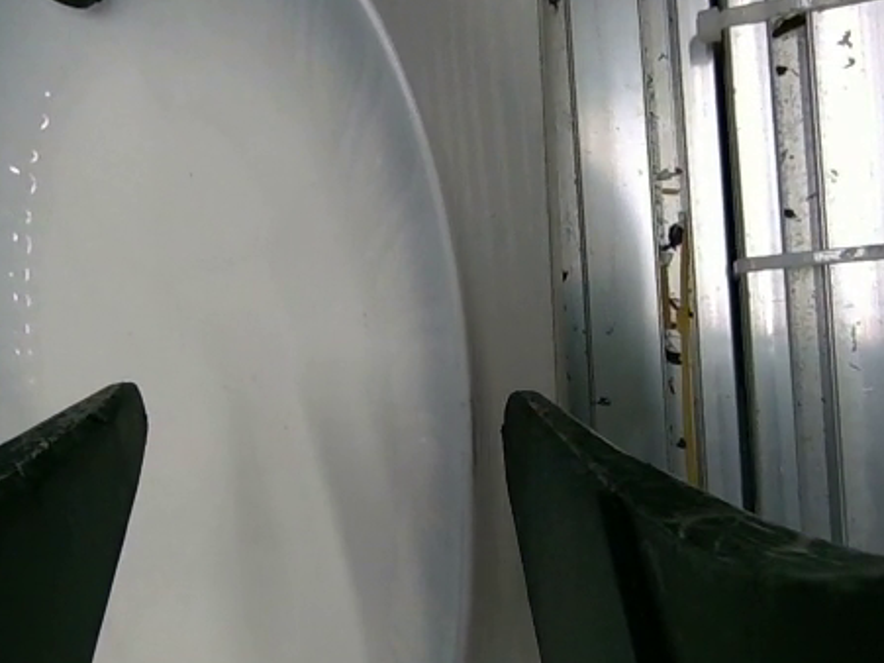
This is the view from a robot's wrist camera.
Relative to the hand, does the plate at pixel [169, 189] fall on the left or right?
Answer: Left
Along the approach axis only, how far from the fingertips to the plate at pixel [169, 189]?
Answer: 7.8 cm
